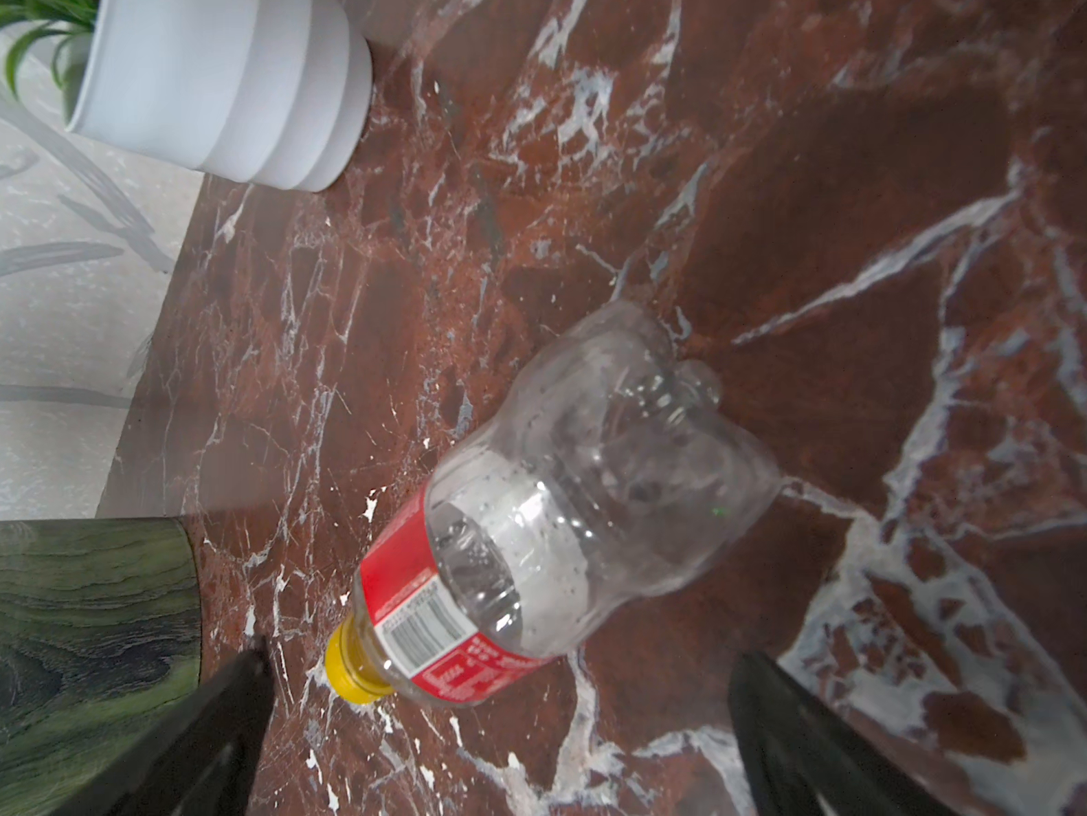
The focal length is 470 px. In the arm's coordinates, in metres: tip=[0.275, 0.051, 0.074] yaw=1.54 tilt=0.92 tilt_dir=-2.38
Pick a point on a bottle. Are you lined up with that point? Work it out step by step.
Bottle: pixel (587, 502)
Going straight down, the gripper lands at: (544, 646)
Error right in the image ≈ 0.016 m
Error up in the image ≈ 0.033 m
Image right, in the arm's axes = (cos(yaw), sin(yaw)) = (cos(1.54), sin(1.54)) = (0.031, 1.000)
Image up, in the arm's axes = (-sin(yaw), cos(yaw)) = (-1.000, 0.031)
Move = error right * image right + error up * image up = 0.016 * (0.031, 1.000) + 0.033 * (-1.000, 0.031) = (-0.033, 0.017) m
Goal = tip + move = (0.275, 0.051) + (-0.033, 0.017) = (0.242, 0.068) m
Length of the move = sqrt((-0.033)^2 + 0.017^2) = 0.037 m
Lined up (within 0.02 m)? 0.037 >= 0.02, so no
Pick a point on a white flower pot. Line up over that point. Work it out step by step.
White flower pot: pixel (225, 84)
Going straight down, the gripper lands at: (544, 646)
Error right in the image ≈ -0.144 m
Error up in the image ≈ 0.197 m
Image right, in the arm's axes = (cos(yaw), sin(yaw)) = (cos(1.54), sin(1.54)) = (0.031, 1.000)
Image up, in the arm's axes = (-sin(yaw), cos(yaw)) = (-1.000, 0.031)
Move = error right * image right + error up * image up = -0.144 * (0.031, 1.000) + 0.197 * (-1.000, 0.031) = (-0.201, -0.138) m
Goal = tip + move = (0.275, 0.051) + (-0.201, -0.138) = (0.074, -0.087) m
Length of the move = sqrt((-0.201)^2 + (-0.138)^2) = 0.244 m
Lined up before the move (within 0.02 m)? 0.244 >= 0.02, so no
